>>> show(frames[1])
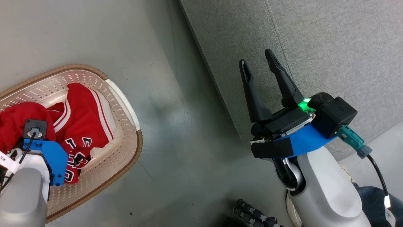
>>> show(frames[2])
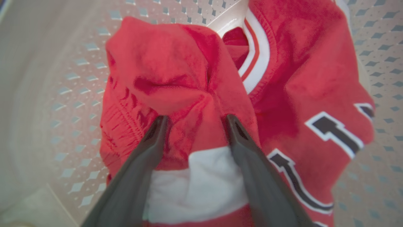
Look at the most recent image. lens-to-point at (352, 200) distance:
11 cm
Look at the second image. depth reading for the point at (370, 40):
12 cm
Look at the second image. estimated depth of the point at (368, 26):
11 cm
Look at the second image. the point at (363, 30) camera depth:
12 cm
